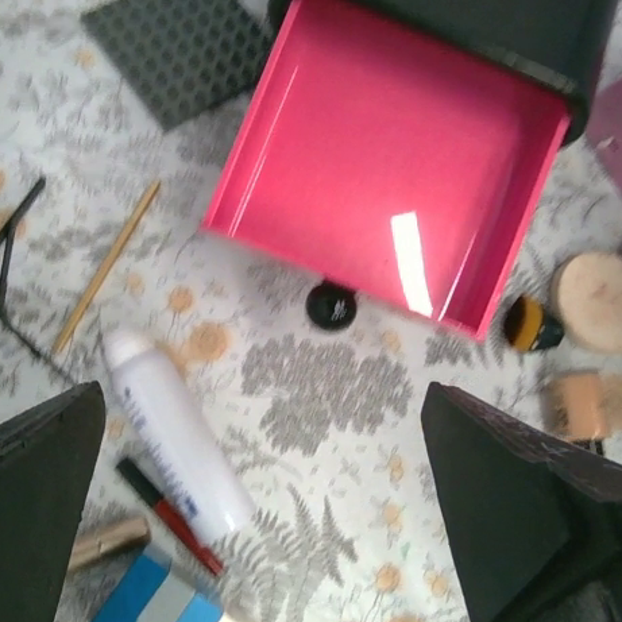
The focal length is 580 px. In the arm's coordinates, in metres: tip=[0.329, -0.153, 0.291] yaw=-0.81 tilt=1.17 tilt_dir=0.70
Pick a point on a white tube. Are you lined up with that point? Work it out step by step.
White tube: pixel (204, 490)
Spot straight below the gripper: (212, 458)
Error right in the image ≈ -0.004 m
Error up in the image ≈ -0.021 m
Image right, in the arm's axes = (cos(yaw), sin(yaw)) = (cos(-0.81), sin(-0.81)) = (0.689, -0.724)
Image up, in the arm's axes = (-sin(yaw), cos(yaw)) = (0.724, 0.689)
Move = error right × image right + error up × image up = -0.004 × (0.689, -0.724) + (-0.021) × (0.724, 0.689) = (-0.018, -0.012) m
New position = tip + move = (0.329, -0.153) + (-0.018, -0.012) = (0.311, -0.165) m
Distance to move = √((-0.018)² + (-0.012)²) = 0.022 m
Lined up (within 0.02 m)? 0.022 ≥ 0.02, so no
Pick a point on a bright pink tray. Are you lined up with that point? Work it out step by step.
Bright pink tray: pixel (398, 142)
Spot straight below the gripper: (212, 458)
Error right in the image ≈ 0.103 m
Error up in the image ≈ 0.182 m
Image right, in the arm's axes = (cos(yaw), sin(yaw)) = (cos(-0.81), sin(-0.81)) = (0.689, -0.724)
Image up, in the arm's axes = (-sin(yaw), cos(yaw)) = (0.724, 0.689)
Move = error right × image right + error up × image up = 0.103 × (0.689, -0.724) + 0.182 × (0.724, 0.689) = (0.203, 0.051) m
New position = tip + move = (0.329, -0.153) + (0.203, 0.051) = (0.532, -0.102) m
Distance to move = √(0.203² + 0.051²) = 0.209 m
Lined up (within 0.02 m)? 0.209 ≥ 0.02, so no
